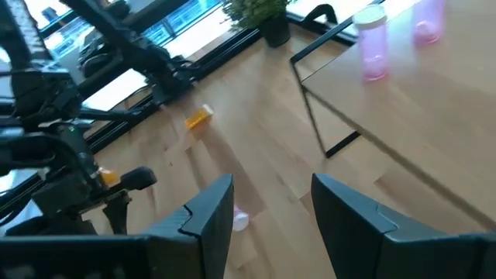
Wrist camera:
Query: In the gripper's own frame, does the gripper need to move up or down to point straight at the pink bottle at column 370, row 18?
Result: For pointing at the pink bottle at column 370, row 18, the required vertical shift in the gripper's frame is up.
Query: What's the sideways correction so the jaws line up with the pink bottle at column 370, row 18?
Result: 8 cm to the right to line up with the pink bottle at column 370, row 18.
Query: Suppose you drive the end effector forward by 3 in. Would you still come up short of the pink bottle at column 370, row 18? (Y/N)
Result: Y
